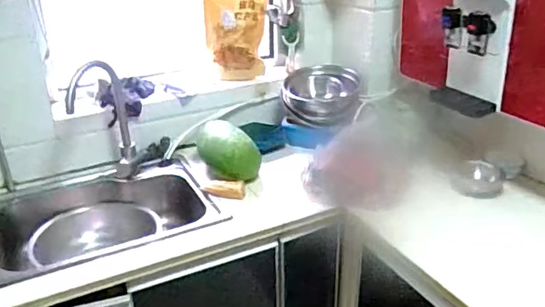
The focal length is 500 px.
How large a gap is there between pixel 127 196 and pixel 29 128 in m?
0.365

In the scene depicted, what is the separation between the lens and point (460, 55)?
1314mm

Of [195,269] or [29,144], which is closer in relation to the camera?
[195,269]

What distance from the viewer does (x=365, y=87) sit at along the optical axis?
1.665m

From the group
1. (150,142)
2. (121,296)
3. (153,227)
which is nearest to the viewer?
(121,296)

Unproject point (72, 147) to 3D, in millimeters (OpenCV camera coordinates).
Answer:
(-631, -20, 1547)

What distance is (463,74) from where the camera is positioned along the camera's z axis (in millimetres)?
1328

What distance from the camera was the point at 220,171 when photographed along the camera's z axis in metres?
1.432

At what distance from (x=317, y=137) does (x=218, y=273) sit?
1.753 ft

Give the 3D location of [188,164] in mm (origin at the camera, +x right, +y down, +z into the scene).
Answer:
(-262, 33, 1546)

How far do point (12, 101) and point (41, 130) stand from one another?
0.119 metres

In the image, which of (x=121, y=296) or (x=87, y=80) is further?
(x=87, y=80)

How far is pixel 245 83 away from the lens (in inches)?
69.54

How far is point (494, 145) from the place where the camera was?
4.756 feet

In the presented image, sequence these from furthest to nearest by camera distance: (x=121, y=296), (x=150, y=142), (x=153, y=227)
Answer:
(x=150, y=142) > (x=153, y=227) > (x=121, y=296)

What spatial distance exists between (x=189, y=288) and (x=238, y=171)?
399 mm

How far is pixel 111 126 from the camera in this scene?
155.9 cm

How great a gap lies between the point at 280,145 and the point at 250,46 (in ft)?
1.151

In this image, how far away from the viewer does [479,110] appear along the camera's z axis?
126.8 centimetres

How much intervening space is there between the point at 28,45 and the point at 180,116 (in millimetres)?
493

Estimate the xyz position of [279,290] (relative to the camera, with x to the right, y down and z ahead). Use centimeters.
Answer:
(1.8, 36.5, 133.6)

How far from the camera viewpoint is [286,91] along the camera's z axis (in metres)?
1.614
